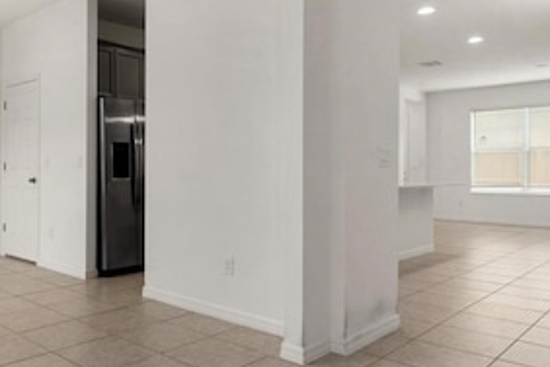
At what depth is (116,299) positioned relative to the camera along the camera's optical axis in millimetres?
4016

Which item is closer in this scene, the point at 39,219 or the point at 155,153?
the point at 155,153

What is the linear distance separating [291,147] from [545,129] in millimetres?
9462

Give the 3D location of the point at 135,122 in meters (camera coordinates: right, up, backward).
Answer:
(-1.48, 0.64, -5.14)

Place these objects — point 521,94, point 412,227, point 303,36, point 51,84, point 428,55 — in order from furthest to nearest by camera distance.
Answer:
point 521,94 > point 428,55 > point 412,227 > point 51,84 > point 303,36

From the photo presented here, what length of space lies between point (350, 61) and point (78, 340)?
7.83 feet

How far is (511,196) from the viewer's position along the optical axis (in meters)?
11.3

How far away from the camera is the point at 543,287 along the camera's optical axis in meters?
5.49

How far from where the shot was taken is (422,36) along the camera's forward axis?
7.38m

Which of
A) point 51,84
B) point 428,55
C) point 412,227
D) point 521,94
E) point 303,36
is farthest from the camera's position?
point 521,94

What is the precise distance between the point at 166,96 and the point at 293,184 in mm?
1477

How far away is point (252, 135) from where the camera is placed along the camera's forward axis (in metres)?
3.48

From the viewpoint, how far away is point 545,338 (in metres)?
3.82

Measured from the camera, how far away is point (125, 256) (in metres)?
5.01

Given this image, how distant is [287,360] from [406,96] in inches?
376

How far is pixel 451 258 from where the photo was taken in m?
7.03

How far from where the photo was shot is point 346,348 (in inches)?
126

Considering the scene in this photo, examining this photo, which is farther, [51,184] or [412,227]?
[412,227]

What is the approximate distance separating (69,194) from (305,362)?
3.02 metres

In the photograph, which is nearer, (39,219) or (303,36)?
(303,36)

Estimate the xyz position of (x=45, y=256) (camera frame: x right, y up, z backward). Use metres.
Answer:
(-2.47, -0.80, -5.09)

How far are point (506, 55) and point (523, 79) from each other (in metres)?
2.34

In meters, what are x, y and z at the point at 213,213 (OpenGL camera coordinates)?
(-0.47, -0.22, -3.68)
